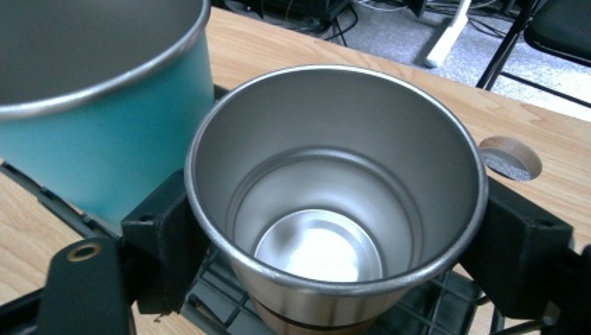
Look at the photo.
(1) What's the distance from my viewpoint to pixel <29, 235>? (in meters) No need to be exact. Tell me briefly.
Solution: About 0.22 m from the camera.
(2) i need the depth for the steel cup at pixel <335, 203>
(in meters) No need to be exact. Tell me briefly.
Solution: 0.13 m.
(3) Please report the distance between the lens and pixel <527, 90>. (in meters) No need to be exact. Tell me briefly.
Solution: Estimated at 1.20 m.
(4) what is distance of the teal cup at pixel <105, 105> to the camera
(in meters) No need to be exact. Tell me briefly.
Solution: 0.07 m, roughly.
